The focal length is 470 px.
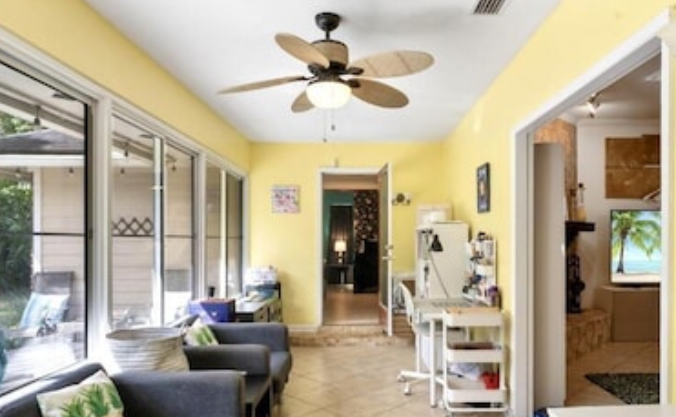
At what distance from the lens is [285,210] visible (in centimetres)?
661

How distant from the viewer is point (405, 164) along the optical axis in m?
6.55

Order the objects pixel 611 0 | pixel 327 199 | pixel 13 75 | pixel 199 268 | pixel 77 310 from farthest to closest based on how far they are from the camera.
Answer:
pixel 327 199 > pixel 199 268 > pixel 77 310 > pixel 13 75 > pixel 611 0

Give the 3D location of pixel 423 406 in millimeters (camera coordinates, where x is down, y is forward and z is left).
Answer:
(1599, 3642, -702)

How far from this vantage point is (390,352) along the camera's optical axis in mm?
5402

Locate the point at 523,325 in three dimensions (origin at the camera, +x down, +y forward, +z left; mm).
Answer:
(863, 3299, -1380)

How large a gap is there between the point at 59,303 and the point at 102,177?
765mm

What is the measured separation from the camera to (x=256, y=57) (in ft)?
11.5

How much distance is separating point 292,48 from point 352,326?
15.6 feet

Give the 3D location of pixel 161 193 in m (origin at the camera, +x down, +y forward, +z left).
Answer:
(-0.11, 4.05, 1.43)

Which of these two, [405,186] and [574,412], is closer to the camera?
[574,412]

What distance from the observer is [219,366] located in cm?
308

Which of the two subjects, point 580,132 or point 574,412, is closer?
point 574,412

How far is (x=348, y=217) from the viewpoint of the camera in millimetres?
11863

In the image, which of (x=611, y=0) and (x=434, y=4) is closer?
(x=611, y=0)

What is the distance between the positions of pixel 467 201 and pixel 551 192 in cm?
163

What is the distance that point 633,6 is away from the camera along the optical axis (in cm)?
186

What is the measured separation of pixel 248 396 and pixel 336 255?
9198 mm

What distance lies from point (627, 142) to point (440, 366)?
366 cm

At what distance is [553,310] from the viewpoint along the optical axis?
3444 mm

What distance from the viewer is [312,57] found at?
2543 mm

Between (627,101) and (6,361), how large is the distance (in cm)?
534

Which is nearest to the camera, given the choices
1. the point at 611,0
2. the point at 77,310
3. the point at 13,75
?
the point at 611,0
